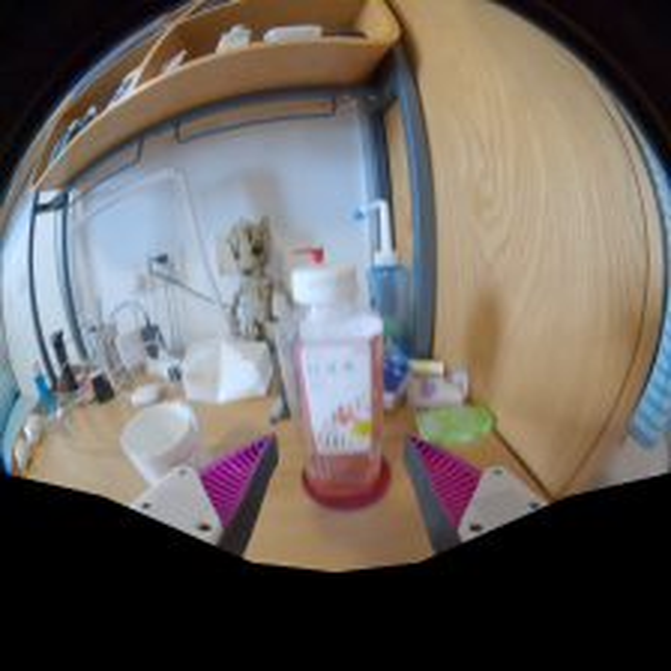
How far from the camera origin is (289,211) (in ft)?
1.572

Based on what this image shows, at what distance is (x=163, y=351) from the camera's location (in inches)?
16.81

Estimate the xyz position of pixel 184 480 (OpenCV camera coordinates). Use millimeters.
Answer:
(-64, 62, 83)

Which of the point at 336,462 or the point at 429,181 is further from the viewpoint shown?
the point at 429,181

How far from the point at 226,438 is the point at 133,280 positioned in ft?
1.474

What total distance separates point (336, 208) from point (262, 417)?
41.5cm

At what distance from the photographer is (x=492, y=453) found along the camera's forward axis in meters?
0.217

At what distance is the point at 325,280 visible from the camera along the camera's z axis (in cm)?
14.2

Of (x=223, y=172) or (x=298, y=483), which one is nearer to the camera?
(x=298, y=483)

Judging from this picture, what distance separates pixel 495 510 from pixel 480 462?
0.186 meters

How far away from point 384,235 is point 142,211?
1.732 feet

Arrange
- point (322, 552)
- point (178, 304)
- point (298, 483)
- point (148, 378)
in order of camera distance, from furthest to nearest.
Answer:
point (178, 304)
point (148, 378)
point (298, 483)
point (322, 552)

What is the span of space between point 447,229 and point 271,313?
30.0cm

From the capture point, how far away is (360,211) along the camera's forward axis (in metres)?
0.353

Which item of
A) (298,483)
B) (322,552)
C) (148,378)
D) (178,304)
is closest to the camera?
(322,552)

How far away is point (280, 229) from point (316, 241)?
0.078 meters

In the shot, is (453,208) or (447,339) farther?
(447,339)

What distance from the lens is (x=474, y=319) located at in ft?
0.918

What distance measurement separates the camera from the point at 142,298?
1.576 ft

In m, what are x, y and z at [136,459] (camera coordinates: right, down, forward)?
(-0.155, 0.097, 0.138)

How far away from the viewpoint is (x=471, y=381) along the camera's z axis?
0.978 feet

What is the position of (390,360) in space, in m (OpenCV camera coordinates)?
(0.077, 0.037, 0.365)

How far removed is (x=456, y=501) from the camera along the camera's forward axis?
0.078m
